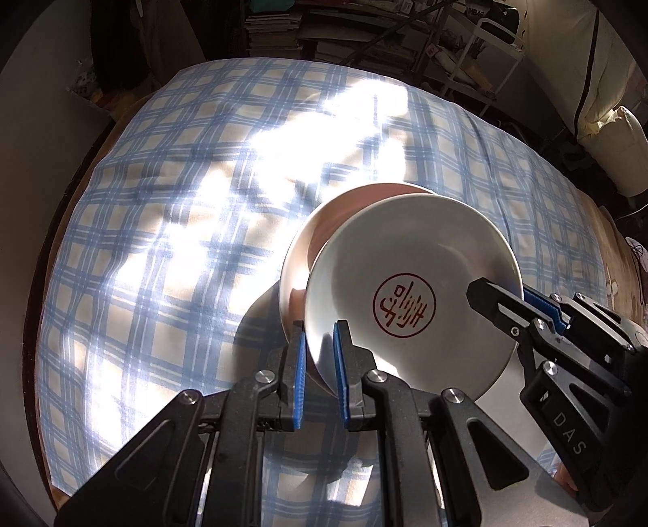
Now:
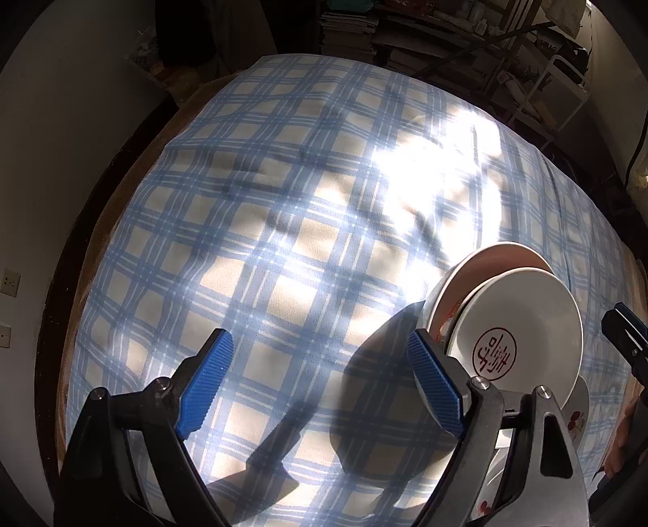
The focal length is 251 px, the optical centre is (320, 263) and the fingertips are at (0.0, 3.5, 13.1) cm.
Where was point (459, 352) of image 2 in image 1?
[341, 309]
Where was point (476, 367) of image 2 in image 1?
[381, 322]
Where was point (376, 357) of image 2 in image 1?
[264, 325]
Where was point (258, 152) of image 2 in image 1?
[160, 157]
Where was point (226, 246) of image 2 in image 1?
[135, 243]
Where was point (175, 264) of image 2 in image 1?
[101, 267]
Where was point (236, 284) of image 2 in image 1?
[142, 274]
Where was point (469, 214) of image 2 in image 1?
[362, 173]
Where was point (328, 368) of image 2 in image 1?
[219, 340]
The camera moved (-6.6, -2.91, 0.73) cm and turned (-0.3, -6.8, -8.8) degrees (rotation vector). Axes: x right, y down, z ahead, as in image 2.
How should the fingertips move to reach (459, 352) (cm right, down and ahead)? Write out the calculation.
In image 1: (341, 309)
Lens distortion: too large to triangulate
Depth ≈ 14.3 cm
Right of the camera ≈ 9.4 cm
Down from the camera ≈ 6.0 cm
From the fingertips = (right, down, depth) - fingertips = (9.4, 6.0, 14.3) - (0.0, 3.5, 13.1) = (9.4, 2.5, 1.2) cm
Between the fingers? no
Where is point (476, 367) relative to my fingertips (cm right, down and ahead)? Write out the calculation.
In image 1: (381, 322)
Lens distortion: too large to triangulate
Depth ≈ 14.5 cm
Right of the camera ≈ 11.4 cm
Down from the camera ≈ 7.6 cm
From the fingertips = (right, down, depth) - fingertips = (11.4, 7.6, 14.5) - (0.0, 3.5, 13.1) = (11.4, 4.1, 1.4) cm
Between the fingers? no
